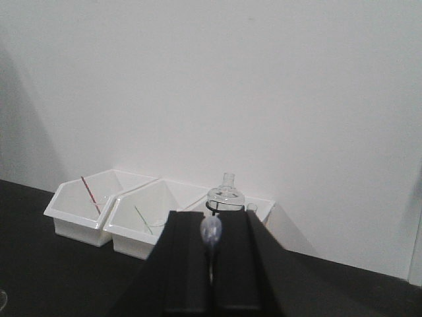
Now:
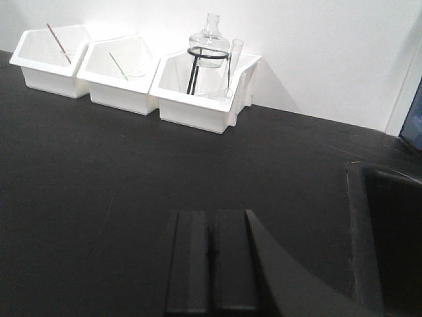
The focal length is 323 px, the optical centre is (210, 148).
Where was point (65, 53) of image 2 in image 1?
[95, 203]
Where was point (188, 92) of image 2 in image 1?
hidden
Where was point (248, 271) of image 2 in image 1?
on the gripper
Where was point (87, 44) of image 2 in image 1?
[115, 198]
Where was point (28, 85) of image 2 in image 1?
[56, 232]
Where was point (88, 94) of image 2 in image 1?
[111, 242]
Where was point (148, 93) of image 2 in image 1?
hidden
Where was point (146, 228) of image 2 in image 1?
out of view
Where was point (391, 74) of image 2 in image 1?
[403, 222]
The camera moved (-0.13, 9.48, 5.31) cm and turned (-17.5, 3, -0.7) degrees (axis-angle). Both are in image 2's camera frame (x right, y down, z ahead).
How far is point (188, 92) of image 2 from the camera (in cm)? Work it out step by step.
Same point in image 1: hidden, so can't triangulate
Depth by eye: about 60.9 cm
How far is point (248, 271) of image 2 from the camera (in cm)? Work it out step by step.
Same point in image 1: it moves with the camera, so can't triangulate
Depth by eye: about 8.7 cm
